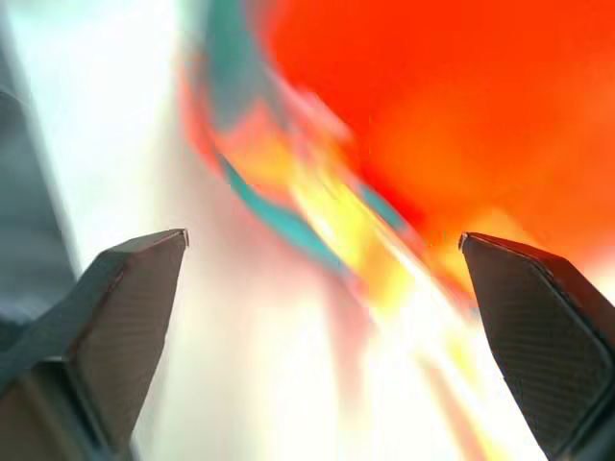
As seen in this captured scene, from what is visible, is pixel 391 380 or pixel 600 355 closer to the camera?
pixel 600 355

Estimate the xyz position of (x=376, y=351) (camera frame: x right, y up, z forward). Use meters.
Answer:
(0.033, -0.055, 0.171)

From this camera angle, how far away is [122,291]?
2.60 inches

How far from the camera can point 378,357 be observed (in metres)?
0.169

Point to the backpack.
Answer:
(432, 114)

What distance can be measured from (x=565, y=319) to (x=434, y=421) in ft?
0.367

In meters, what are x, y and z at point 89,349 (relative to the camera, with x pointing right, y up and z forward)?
(-0.032, -0.018, 0.057)

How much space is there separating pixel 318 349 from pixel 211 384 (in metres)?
0.048

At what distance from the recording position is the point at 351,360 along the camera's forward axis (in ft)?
0.552

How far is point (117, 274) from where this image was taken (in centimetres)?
6.6

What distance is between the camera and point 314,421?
0.155 metres

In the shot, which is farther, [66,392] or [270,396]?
[270,396]

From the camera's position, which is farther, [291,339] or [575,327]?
[291,339]

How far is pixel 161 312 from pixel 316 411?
9.9 cm

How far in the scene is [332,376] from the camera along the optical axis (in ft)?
0.541

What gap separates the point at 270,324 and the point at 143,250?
0.359 ft

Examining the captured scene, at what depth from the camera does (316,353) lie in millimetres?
169

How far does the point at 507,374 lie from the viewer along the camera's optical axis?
81 millimetres
